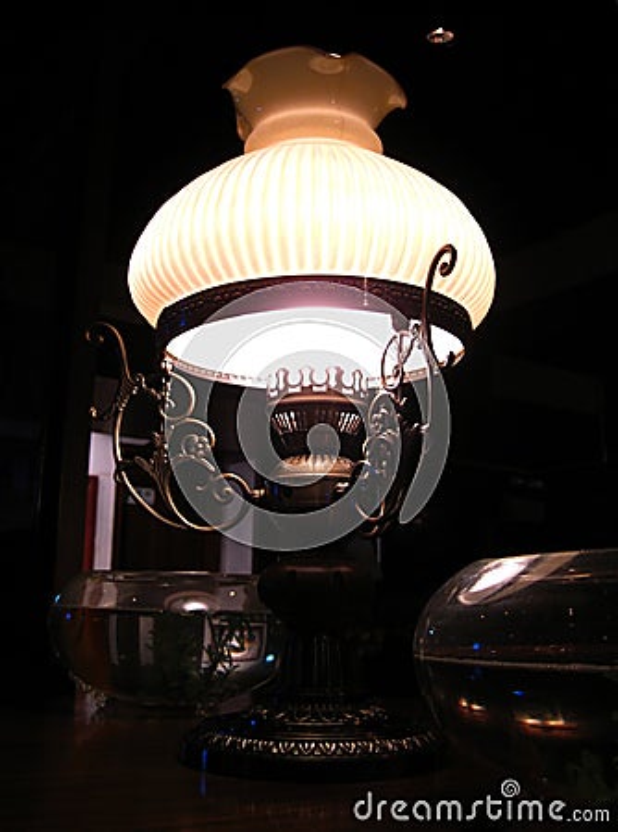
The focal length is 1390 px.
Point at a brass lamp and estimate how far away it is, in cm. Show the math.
Pixel: (309, 379)
Endpoints: (304, 773), (309, 52)
Apparent span = √((309 - 304)² + (773 - 52)²) = 721 px
Actual span ≈ 49.5 cm
Distance from the camera = focal length × actual span / apparent span = 1390 × 49.5 / 721 = 95.4 cm
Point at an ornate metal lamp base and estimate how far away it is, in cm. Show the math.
Pixel: (311, 744)
Endpoints: (182, 744), (439, 744)
Apparent span = 439 - 182 = 257 px
Actual span ≈ 15.8 cm
Distance from the camera = focal length × actual span / apparent span = 1390 × 15.8 / 257 = 85.5 cm
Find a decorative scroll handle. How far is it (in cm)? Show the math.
Pixel: (396, 394)
Endpoints: (378, 531), (448, 243)
Apparent span = √((448 - 378)² + (531 - 243)²) = 296 px
Actual span ≈ 20.3 cm
Distance from the camera = focal length × actual span / apparent span = 1390 × 20.3 / 296 = 95.3 cm
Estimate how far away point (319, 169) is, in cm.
94.2
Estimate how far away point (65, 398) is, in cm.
138.8
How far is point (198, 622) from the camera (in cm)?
103.8
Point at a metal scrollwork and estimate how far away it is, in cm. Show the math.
Pixel: (167, 440)
Endpoints: (98, 322), (217, 529)
Apparent span = √((217 - 98)² + (529 - 322)²) = 239 px
Actual span ≈ 18.2 cm
Distance from the camera = focal length × actual span / apparent span = 1390 × 18.2 / 239 = 105.8 cm
